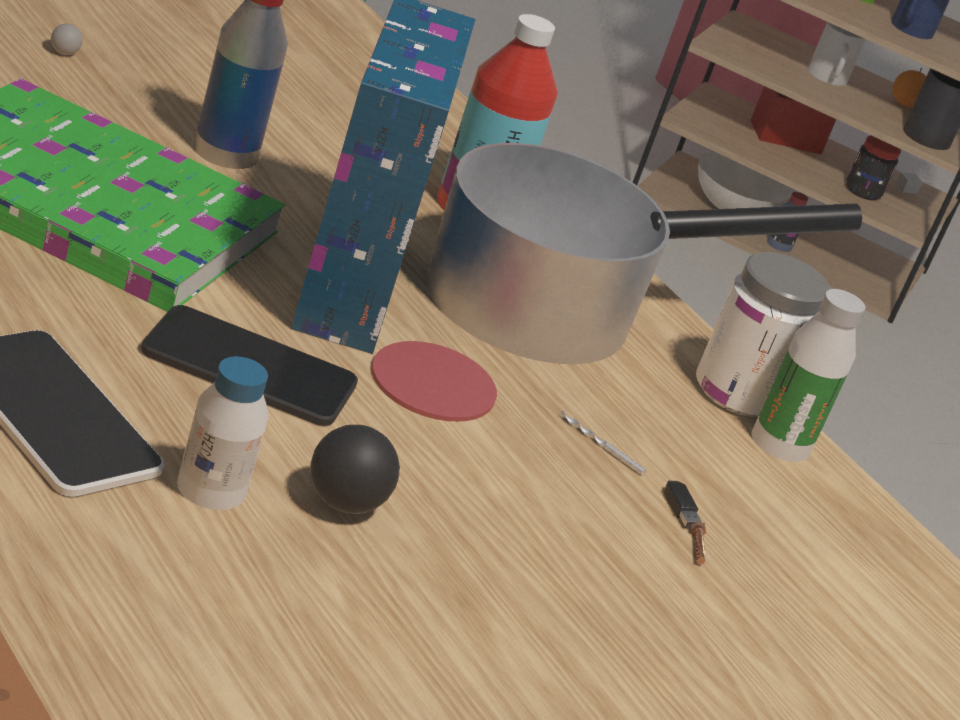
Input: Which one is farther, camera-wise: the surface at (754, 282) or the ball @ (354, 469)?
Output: surface at (754, 282)
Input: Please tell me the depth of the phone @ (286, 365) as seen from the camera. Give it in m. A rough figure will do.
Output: 1.4
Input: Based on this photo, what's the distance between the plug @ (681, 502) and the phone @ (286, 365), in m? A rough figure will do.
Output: 0.3
